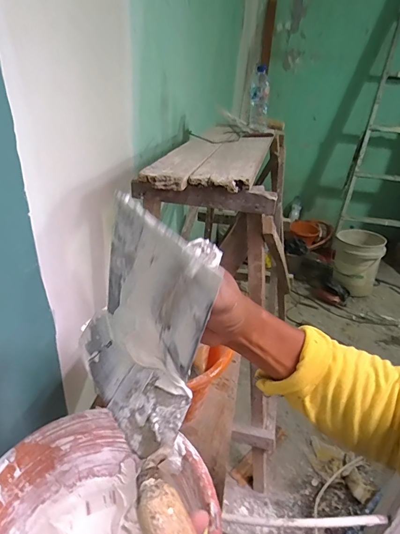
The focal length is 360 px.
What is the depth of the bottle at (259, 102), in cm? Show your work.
Opposite edges: (262, 64), (257, 130)
Real size ~ 25.6 cm
Apparent size = sqrt((262 - 257)**2 + (130 - 64)**2) = 66 px
Depth = focal length * real size / apparent size = 360 * 25.6 / 66 = 139.6 cm
